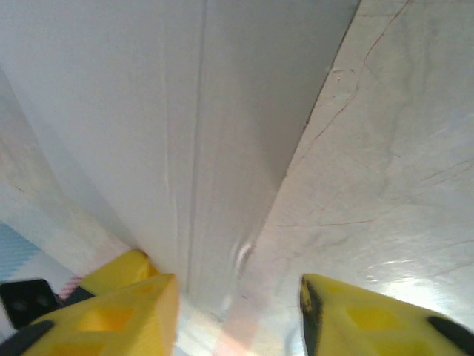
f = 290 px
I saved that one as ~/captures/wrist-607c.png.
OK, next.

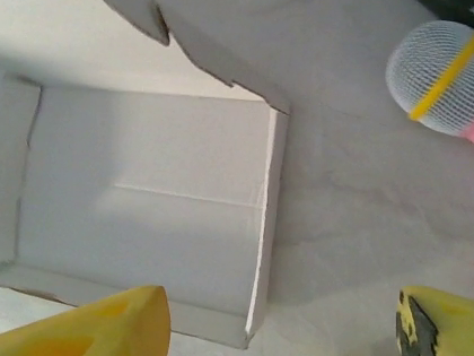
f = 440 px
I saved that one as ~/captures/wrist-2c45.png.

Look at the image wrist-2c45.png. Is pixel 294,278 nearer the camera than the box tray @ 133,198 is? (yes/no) Yes.
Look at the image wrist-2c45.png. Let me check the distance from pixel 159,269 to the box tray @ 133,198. I'd say 0.050m.
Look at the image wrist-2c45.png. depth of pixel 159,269 About 0.296m.
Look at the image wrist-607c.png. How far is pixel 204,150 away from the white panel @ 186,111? Straight line: 0.025m.
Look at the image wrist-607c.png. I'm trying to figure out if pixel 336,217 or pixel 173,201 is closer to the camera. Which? Pixel 336,217 sits closer.
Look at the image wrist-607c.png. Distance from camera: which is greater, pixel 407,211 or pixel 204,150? Pixel 204,150 lies farther out.
